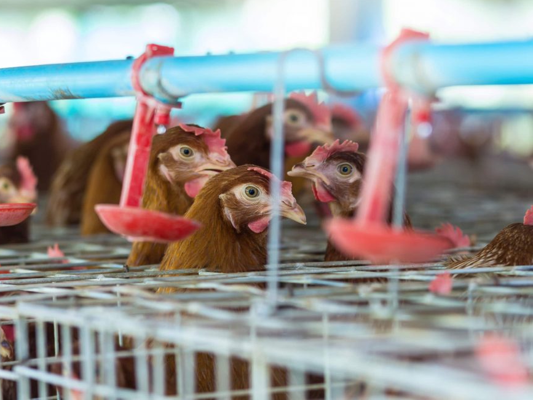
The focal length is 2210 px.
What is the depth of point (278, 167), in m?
1.429
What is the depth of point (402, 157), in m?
1.416
